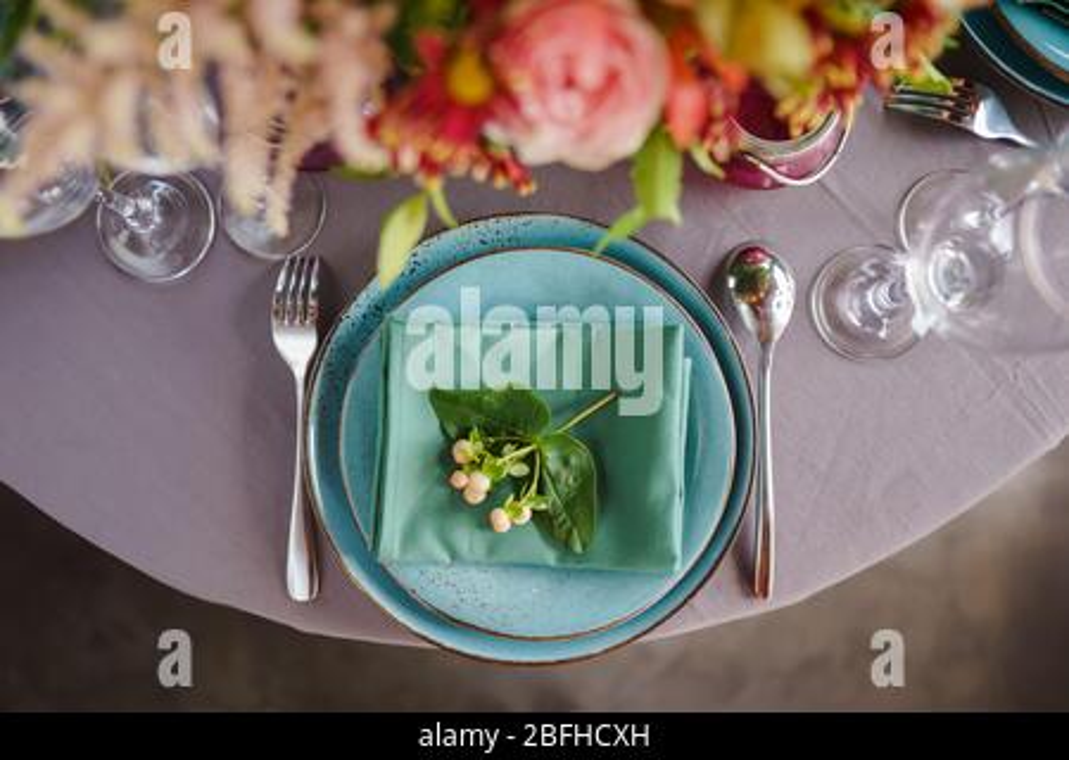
Is the folded green napkin's width under 16 inches? Answer yes or no.
Answer:
Yes.
What's the span of the silver fork seen at (298, 359) along its longest direction (inches)?
Answer:
8.1 inches.
More than 20 inches wide: is that true of the stacked plate seen at (530, 590)? Answer yes or no.
Answer:
No.
